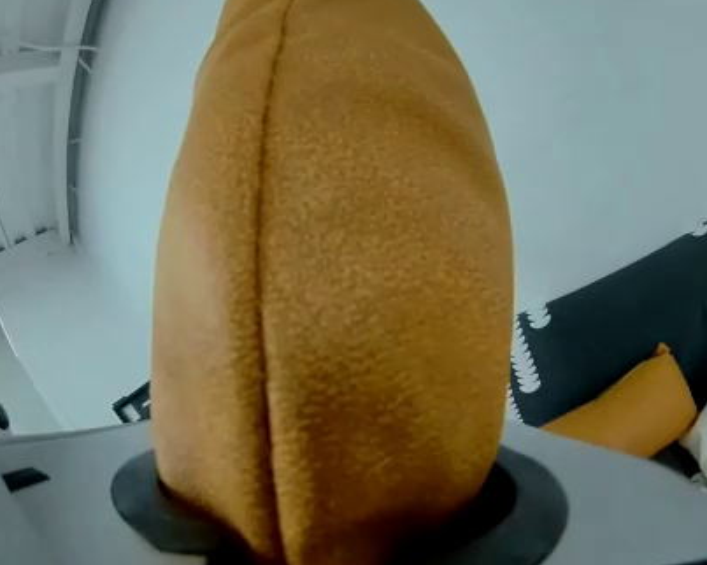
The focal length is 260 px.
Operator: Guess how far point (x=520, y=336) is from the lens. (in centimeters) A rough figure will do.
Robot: about 53 centimeters
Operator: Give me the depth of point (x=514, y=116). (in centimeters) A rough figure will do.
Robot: about 41 centimeters
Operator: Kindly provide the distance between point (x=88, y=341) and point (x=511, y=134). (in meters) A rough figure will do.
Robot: about 3.06 meters
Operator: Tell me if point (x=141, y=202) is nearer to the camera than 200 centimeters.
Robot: yes
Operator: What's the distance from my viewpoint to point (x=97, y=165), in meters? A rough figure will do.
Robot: about 1.14 meters
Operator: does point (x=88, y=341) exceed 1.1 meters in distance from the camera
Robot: yes
